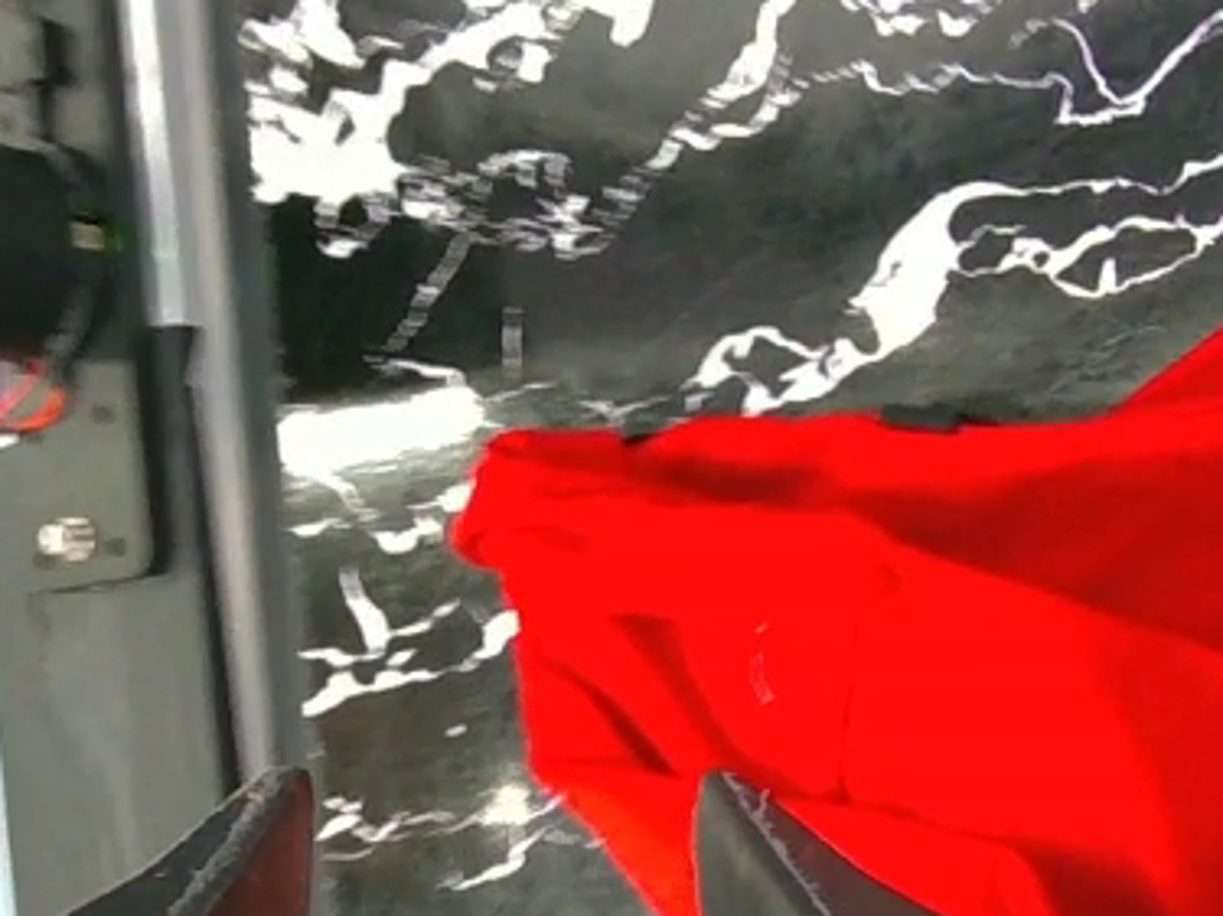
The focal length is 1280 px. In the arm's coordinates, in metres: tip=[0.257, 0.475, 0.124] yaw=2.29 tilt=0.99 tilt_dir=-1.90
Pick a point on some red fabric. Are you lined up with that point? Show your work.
Red fabric: at (1159, 686)
Going straight down, the gripper lands at: (850, 714)
Gap right in the image ~ 0.052 m
Gap up in the image ~ 0.009 m
Image right, in the arm's axes = (cos(yaw), sin(yaw)) = (cos(2.29), sin(2.29)) = (-0.659, 0.752)
Image up, in the arm's axes = (-sin(yaw), cos(yaw)) = (-0.752, -0.659)
Move = gap right * image right + gap up * image up = 0.052 * (-0.659, 0.752) + 0.009 * (-0.752, -0.659) = (-0.041, 0.033) m
Target = tip + move = (0.257, 0.475) + (-0.041, 0.033) = (0.216, 0.508) m
Distance to move = sqrt((-0.041)**2 + 0.033**2) = 0.053 m
Lined up (within 0.02 m)? 0.053 >= 0.02, so no
